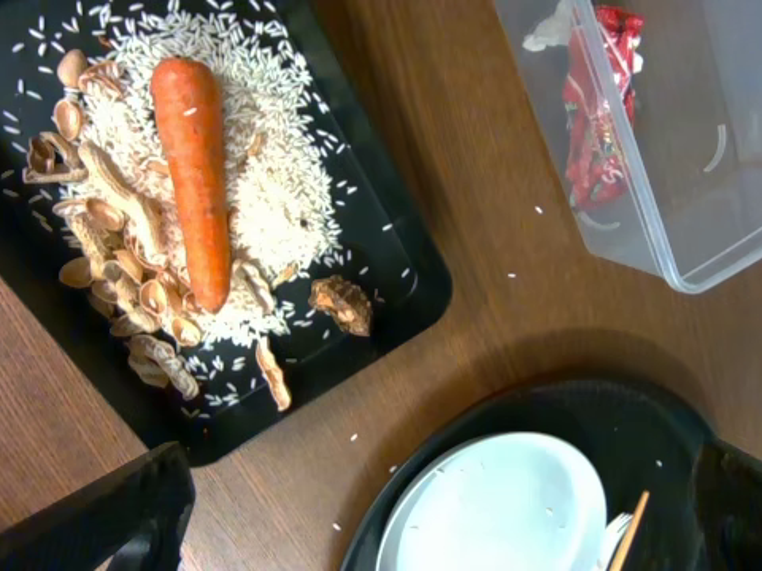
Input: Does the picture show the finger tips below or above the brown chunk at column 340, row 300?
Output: below
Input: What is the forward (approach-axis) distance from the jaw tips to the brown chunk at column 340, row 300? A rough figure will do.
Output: 201 mm
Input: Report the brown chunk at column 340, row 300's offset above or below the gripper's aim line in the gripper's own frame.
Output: down by 70 mm
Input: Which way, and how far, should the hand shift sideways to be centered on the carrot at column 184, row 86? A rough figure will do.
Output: left by 127 mm
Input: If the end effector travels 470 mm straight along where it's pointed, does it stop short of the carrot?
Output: no
